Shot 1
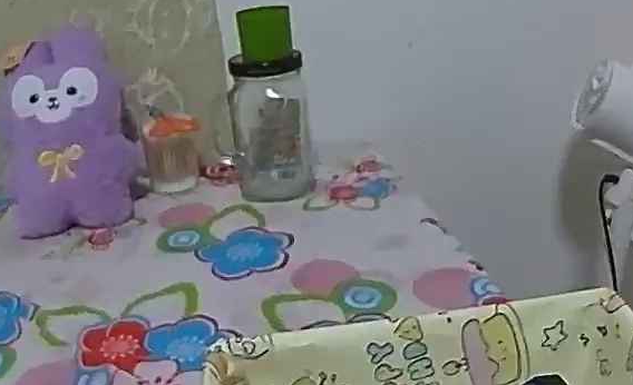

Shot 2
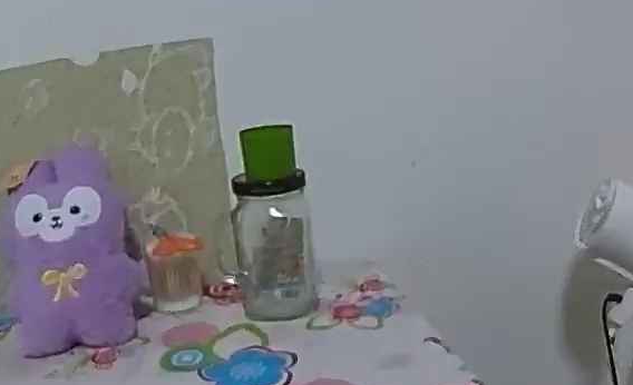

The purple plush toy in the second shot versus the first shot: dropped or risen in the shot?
dropped

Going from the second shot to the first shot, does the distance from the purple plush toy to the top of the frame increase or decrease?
decrease

